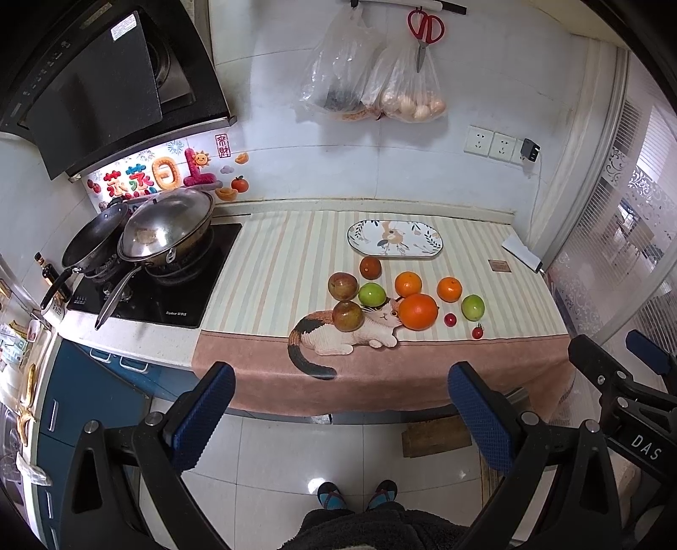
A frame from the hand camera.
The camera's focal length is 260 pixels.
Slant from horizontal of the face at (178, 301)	1°
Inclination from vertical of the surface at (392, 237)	87°
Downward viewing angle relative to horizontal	48°
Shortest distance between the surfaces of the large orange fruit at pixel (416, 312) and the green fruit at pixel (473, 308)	3.3 inches
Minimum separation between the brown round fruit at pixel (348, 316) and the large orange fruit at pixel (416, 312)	3.1 inches
